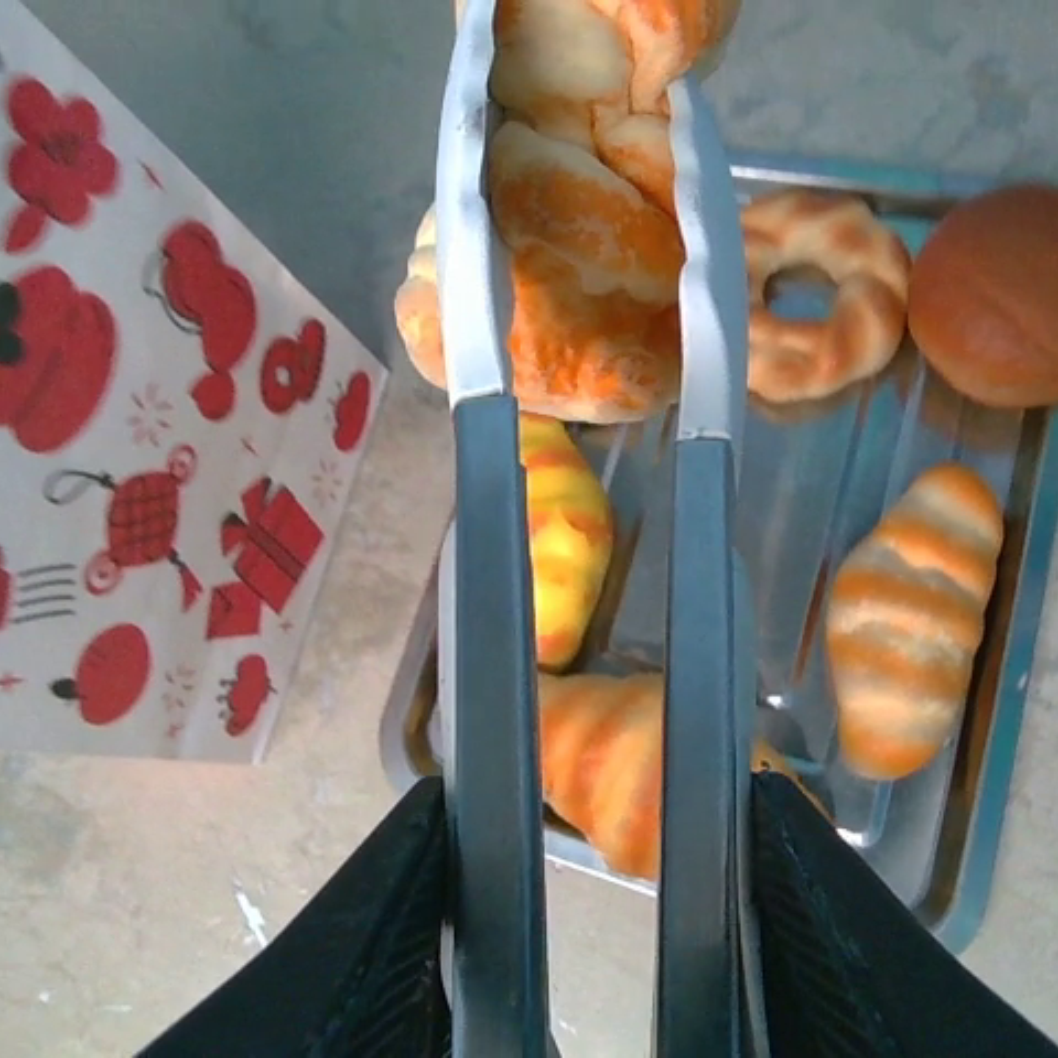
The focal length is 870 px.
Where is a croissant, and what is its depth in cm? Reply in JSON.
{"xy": [907, 607], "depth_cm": 33.2}
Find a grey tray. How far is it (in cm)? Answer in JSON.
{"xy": [827, 463], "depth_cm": 39.4}
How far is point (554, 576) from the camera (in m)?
0.370
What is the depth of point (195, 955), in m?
0.391
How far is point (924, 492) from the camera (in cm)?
35.6
